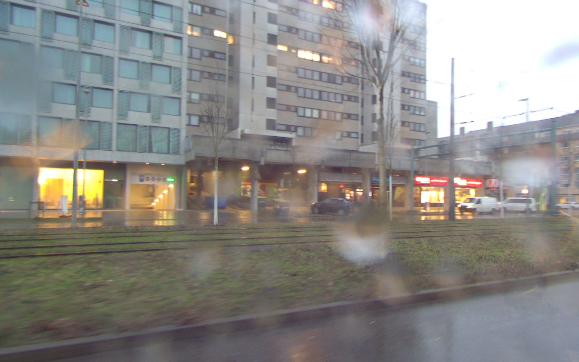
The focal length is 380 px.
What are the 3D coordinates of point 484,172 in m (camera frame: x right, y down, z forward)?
(28.97, -1.19, 55.40)

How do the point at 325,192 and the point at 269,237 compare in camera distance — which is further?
the point at 325,192

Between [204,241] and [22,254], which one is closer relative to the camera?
[22,254]

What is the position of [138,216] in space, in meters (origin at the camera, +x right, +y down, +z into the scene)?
(-14.32, 3.21, 36.68)

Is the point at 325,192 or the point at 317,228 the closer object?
the point at 317,228

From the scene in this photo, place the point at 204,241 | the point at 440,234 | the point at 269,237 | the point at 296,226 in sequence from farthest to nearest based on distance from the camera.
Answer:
the point at 296,226 > the point at 440,234 > the point at 269,237 > the point at 204,241

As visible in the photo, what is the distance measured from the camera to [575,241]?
10996 millimetres

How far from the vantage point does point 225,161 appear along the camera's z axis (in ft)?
154

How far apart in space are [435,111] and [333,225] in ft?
234

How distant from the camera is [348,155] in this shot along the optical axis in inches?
1708

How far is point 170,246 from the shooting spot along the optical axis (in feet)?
26.0

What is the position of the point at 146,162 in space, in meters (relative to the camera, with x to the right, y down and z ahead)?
(-13.78, -1.71, 37.19)

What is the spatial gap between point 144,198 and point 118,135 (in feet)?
65.8

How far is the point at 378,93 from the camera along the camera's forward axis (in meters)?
6.87

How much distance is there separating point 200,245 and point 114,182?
30710 mm

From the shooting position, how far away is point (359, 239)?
401 inches

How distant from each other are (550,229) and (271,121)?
3952 centimetres

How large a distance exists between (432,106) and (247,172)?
50006 millimetres

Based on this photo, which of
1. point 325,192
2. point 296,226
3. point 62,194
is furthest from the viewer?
point 325,192

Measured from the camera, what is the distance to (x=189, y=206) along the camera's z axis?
127 ft

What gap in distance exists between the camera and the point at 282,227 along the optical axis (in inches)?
537

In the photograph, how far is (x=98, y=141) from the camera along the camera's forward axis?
33585mm

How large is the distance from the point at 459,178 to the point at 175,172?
39.2m
